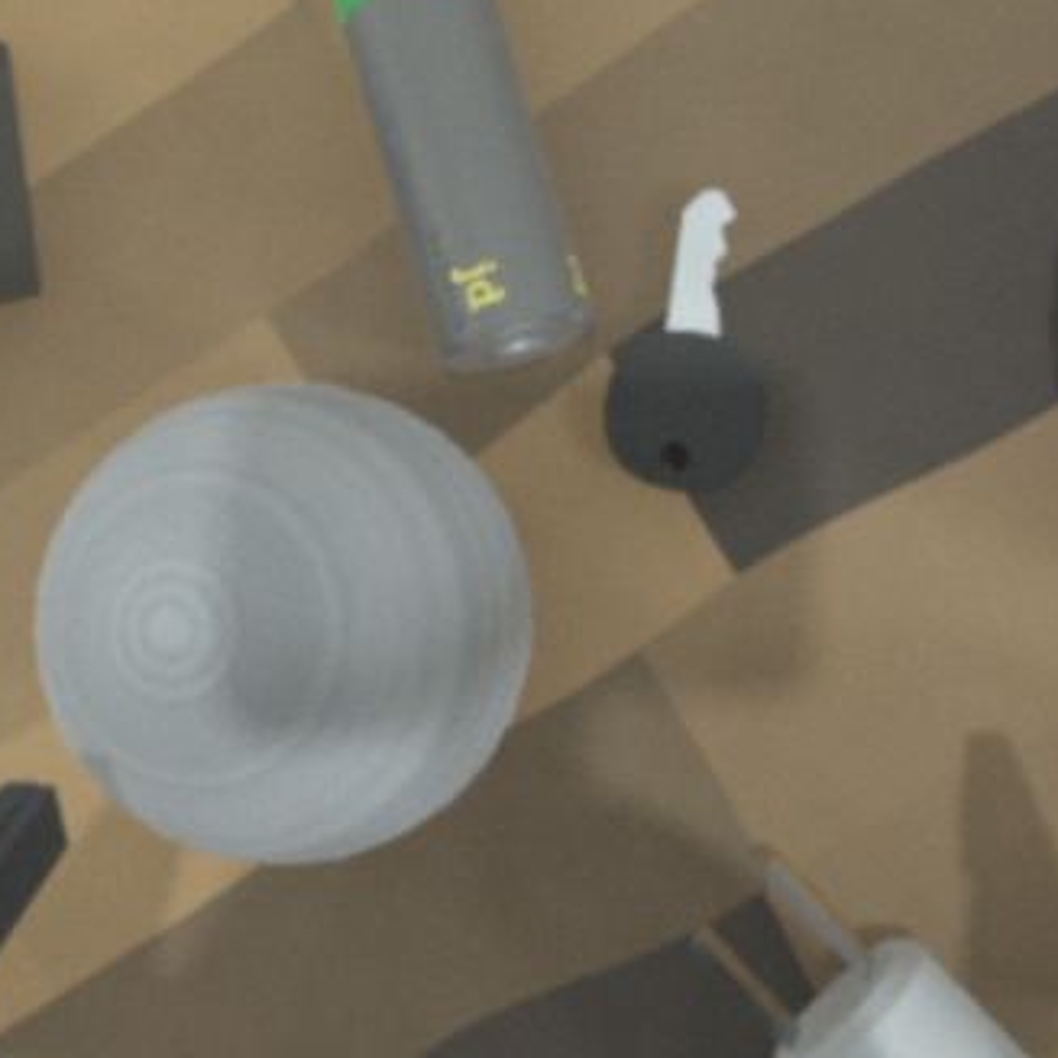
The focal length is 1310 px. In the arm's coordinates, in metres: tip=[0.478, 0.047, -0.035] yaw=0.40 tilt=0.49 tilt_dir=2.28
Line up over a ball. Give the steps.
Ball: at (283, 622)
Spot straight below the gripper: (679, 744)
Offset right in the image ≈ -0.031 m
Offset up in the image ≈ 0.017 m
Image right, in the arm's axes = (cos(yaw), sin(yaw)) = (cos(0.40), sin(0.40)) = (0.921, 0.389)
Image up, in the arm's axes = (-sin(yaw), cos(yaw)) = (-0.389, 0.921)
Move = offset right * image right + offset up * image up = -0.031 * (0.921, 0.389) + 0.017 * (-0.389, 0.921) = (-0.035, 0.004) m
Goal = tip + move = (0.478, 0.047) + (-0.035, 0.004) = (0.443, 0.051) m
Length of the move = sqrt((-0.035)^2 + 0.004^2) = 0.035 m
Already lined up (within 0.02 m)? 0.035 >= 0.02, so no
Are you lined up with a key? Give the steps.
Key: at (687, 376)
Spot straight below the gripper: (679, 744)
Offset right in the image ≈ 0.001 m
Offset up in the image ≈ 0.049 m
Image right, in the arm's axes = (cos(yaw), sin(yaw)) = (cos(0.40), sin(0.40)) = (0.921, 0.389)
Image up, in the arm's axes = (-sin(yaw), cos(yaw)) = (-0.389, 0.921)
Move = offset right * image right + offset up * image up = 0.001 * (0.921, 0.389) + 0.049 * (-0.389, 0.921) = (-0.018, 0.046) m
Goal = tip + move = (0.478, 0.047) + (-0.018, 0.046) = (0.460, 0.093) m
Length of the move = sqrt((-0.018)^2 + 0.046^2) = 0.049 m
Lined up (within 0.02 m)? 0.049 >= 0.02, so no
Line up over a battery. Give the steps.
Battery: at (441, 92)
Spot straight below the gripper: (679, 744)
Offset right in the image ≈ -0.028 m
Offset up in the image ≈ 0.082 m
Image right, in the arm's axes = (cos(yaw), sin(yaw)) = (cos(0.40), sin(0.40)) = (0.921, 0.389)
Image up, in the arm's axes = (-sin(yaw), cos(yaw)) = (-0.389, 0.921)
Move = offset right * image right + offset up * image up = -0.028 * (0.921, 0.389) + 0.082 * (-0.389, 0.921) = (-0.058, 0.065) m
Goal = tip + move = (0.478, 0.047) + (-0.058, 0.065) = (0.420, 0.112) m
Length of the move = sqrt((-0.058)^2 + 0.065^2) = 0.087 m
Already lined up (within 0.02 m)? 0.087 >= 0.02, so no
